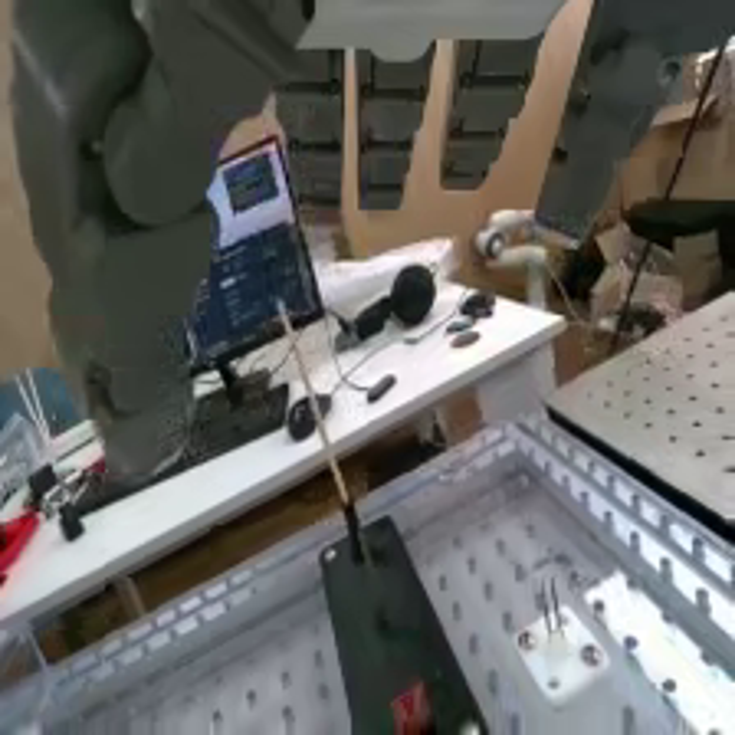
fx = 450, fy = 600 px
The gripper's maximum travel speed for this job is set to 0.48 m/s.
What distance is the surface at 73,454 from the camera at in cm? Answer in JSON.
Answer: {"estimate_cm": 118.6}
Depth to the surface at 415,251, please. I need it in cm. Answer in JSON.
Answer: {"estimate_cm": 119.0}
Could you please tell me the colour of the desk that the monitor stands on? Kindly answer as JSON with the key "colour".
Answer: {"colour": "white"}
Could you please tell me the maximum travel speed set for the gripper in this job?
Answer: The gripper's maximum travel speed is set to 0.48 m/s.
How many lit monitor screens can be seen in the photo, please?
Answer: There is one lit monitor screen.
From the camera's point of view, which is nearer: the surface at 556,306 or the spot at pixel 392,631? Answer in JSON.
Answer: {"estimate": "spot at pixel 392,631"}
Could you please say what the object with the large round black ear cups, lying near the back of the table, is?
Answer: A pair of headphones
